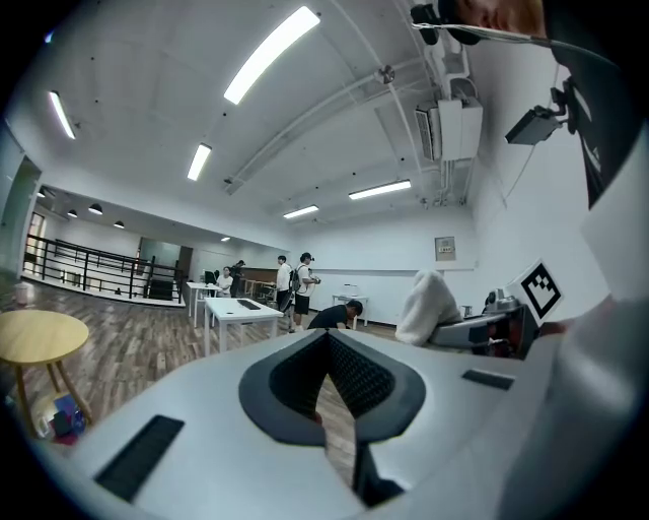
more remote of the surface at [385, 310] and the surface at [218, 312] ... surface at [385, 310]
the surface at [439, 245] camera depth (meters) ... 3.1
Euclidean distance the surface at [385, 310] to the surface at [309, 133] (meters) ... 4.3
